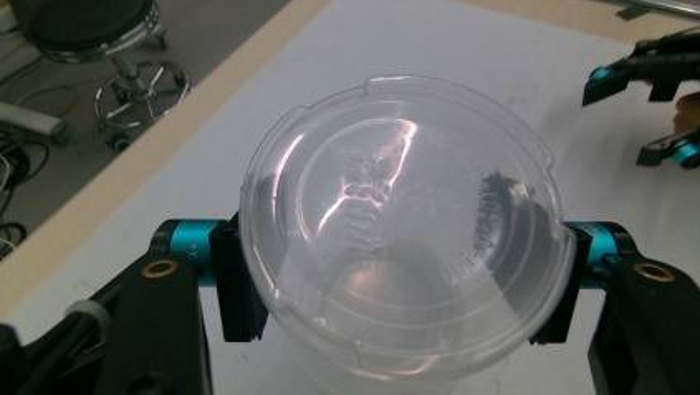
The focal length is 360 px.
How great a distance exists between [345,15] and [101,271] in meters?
0.429

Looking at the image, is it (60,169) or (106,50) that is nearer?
(106,50)

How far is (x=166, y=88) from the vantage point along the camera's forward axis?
1320mm

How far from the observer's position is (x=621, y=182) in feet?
1.097

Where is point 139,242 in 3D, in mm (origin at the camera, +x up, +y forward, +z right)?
(-41, 326, -192)

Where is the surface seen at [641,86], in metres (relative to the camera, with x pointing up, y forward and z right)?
(0.124, 0.398, 0.327)

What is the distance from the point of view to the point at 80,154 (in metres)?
1.279

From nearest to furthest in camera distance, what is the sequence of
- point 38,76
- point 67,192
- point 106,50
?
point 106,50 < point 67,192 < point 38,76

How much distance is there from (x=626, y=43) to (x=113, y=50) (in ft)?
3.531

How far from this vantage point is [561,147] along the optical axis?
14.16 inches

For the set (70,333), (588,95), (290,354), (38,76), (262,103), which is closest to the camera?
(70,333)

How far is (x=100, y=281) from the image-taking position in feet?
1.008

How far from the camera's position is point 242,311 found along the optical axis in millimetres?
86

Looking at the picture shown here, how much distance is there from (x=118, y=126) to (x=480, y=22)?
1.224 m

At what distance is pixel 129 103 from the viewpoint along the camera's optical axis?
1252 millimetres

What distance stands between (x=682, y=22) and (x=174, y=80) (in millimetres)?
1397

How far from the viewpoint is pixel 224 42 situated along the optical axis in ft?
5.068

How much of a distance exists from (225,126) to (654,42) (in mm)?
415

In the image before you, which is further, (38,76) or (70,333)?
(38,76)

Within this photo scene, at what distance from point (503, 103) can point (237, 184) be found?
298mm

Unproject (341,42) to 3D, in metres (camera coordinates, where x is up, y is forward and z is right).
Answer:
(0.205, 0.471, -0.011)

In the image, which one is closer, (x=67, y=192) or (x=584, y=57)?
(x=584, y=57)

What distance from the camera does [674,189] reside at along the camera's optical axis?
1.076 ft
